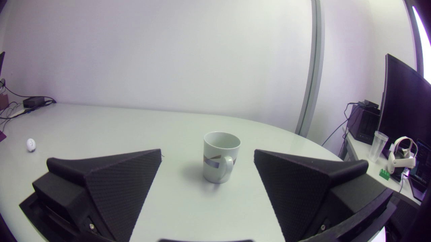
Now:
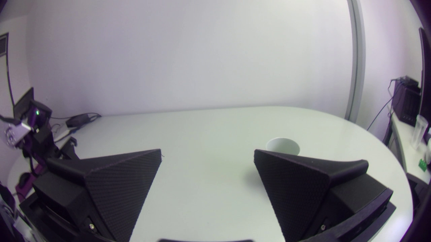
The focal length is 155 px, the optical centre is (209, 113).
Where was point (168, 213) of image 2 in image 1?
hidden
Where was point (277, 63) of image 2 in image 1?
[231, 74]
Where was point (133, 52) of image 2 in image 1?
[100, 42]
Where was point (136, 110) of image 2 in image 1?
[90, 101]
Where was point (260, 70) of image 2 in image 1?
[213, 78]
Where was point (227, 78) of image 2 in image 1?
[181, 81]
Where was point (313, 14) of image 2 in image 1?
[277, 34]
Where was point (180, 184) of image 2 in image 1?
hidden
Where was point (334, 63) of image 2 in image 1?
[290, 81]
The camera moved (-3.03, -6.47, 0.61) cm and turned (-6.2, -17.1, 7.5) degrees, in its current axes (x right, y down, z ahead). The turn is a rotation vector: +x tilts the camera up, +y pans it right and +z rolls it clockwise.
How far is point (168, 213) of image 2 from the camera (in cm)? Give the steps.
Same point in image 1: hidden, so can't triangulate
Depth by eye: about 28.2 cm
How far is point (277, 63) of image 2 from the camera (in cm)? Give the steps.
Same point in image 1: (231, 74)
Lens distortion: too large to triangulate
Depth by eye: about 67.4 cm
